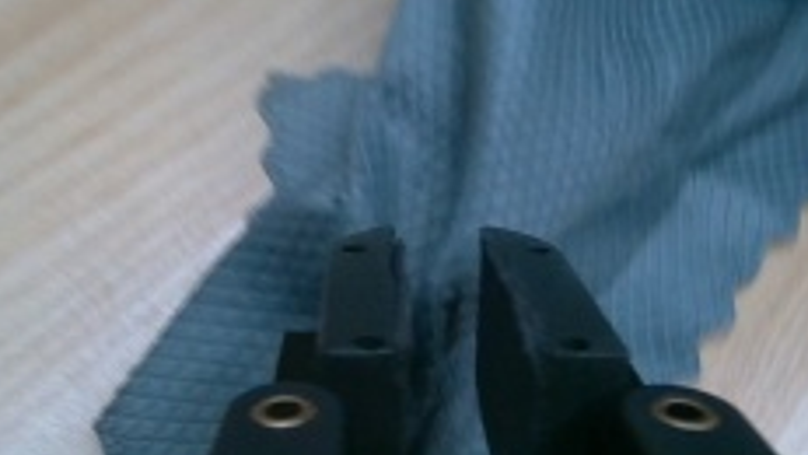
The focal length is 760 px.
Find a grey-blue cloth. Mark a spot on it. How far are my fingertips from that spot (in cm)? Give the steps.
Where the fingertips would meet: pixel (428, 299), depth ≈ 11.4 cm
Grey-blue cloth: pixel (655, 43), depth ≈ 15.2 cm
Ahead = object depth − fingertip depth = 15.2 − 11.4 = 3.8 cm
Right of the fingertips ≈ 4.9 cm
Down from the fingertips ≈ -4.9 cm
Straight-line distance = √(ahead² + right² + down²) = √(3.8² + 4.9² + (-4.9)²) = 7.9 cm
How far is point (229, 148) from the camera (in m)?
0.146
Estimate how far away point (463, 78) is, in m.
0.142
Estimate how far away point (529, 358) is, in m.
0.075
